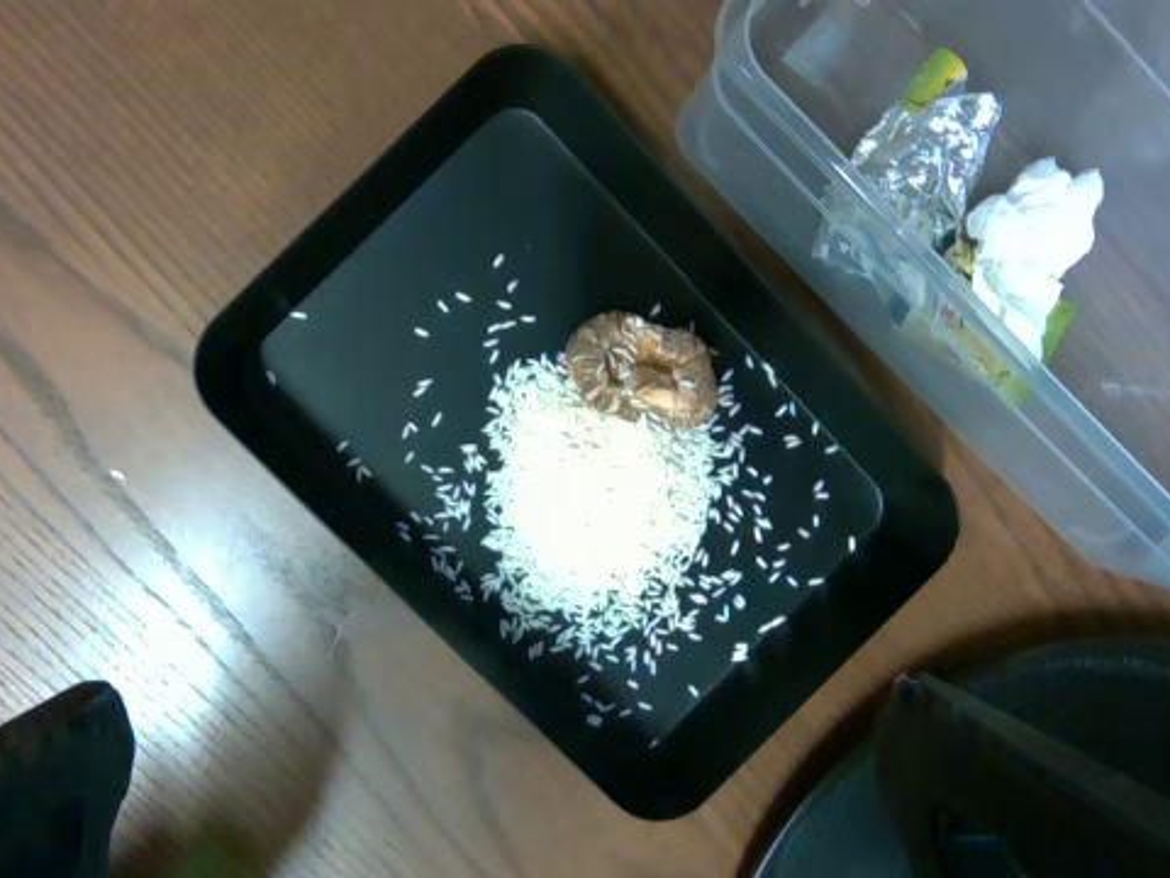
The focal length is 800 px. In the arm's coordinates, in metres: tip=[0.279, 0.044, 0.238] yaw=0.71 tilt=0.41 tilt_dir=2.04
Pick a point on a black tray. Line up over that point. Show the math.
Black tray: pixel (517, 179)
Where the gripper would land: (442, 485)
Offset right in the image ≈ 0.031 m
Offset up in the image ≈ 0.129 m
Image right, in the arm's axes = (cos(yaw), sin(yaw)) = (cos(0.71), sin(0.71)) = (0.758, 0.652)
Image up, in the arm's axes = (-sin(yaw), cos(yaw)) = (-0.652, 0.758)
Move = offset right * image right + offset up * image up = 0.031 * (0.758, 0.652) + 0.129 * (-0.652, 0.758) = (-0.061, 0.118) m
Goal = tip + move = (0.279, 0.044) + (-0.061, 0.118) = (0.218, 0.162) m
Length of the move = sqrt((-0.061)^2 + 0.118^2) = 0.133 m
Lined up already (within 0.02 m)? 0.133 >= 0.02, so no
